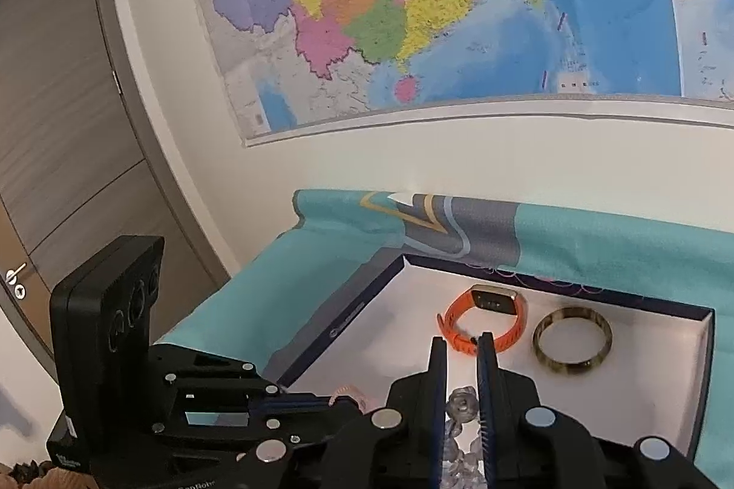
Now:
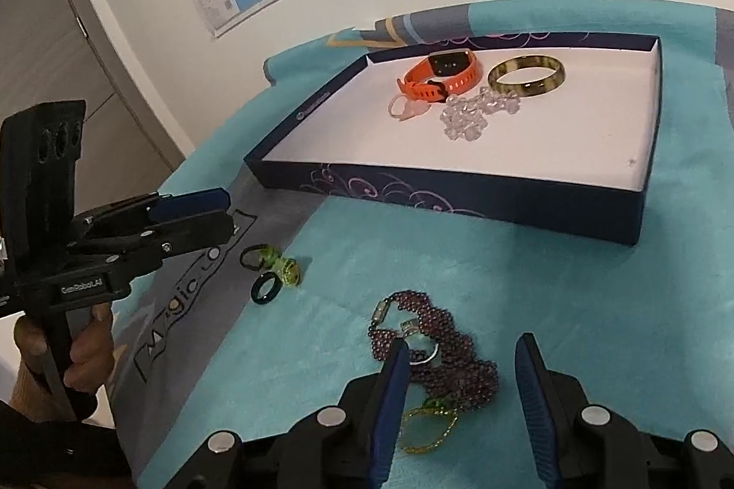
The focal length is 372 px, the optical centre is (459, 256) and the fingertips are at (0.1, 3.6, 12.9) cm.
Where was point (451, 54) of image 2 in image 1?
[496, 294]
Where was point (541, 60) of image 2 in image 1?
[589, 314]
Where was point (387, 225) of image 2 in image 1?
out of view
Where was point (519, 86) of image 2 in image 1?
[565, 365]
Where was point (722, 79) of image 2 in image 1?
out of view
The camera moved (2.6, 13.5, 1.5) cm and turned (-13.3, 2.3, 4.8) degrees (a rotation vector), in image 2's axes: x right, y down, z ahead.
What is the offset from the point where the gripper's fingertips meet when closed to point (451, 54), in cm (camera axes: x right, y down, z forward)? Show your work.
Same point in image 1: (496, 294)
Lens distortion: too large to triangulate
Estimated depth ≈ 29.3 cm
Right of the camera ≈ -0.7 cm
Down from the camera ≈ -17.8 cm
From the fingertips = (right, down, depth) - fingertips = (-0.7, -17.8, 29.3) - (0.1, 3.6, 12.9) = (-0.8, -21.4, 16.4) cm
Would closing now pinch that exact spot? no
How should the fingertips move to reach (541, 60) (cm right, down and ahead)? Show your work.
Same point in image 1: (589, 314)
Lens distortion: too large to triangulate
Estimated depth ≈ 27.6 cm
Right of the camera ≈ 6.9 cm
Down from the camera ≈ -16.5 cm
From the fingertips = (right, down, depth) - fingertips = (6.9, -16.5, 27.6) - (0.1, 3.6, 12.9) = (6.8, -20.1, 14.7) cm
Would closing now pinch that exact spot? no
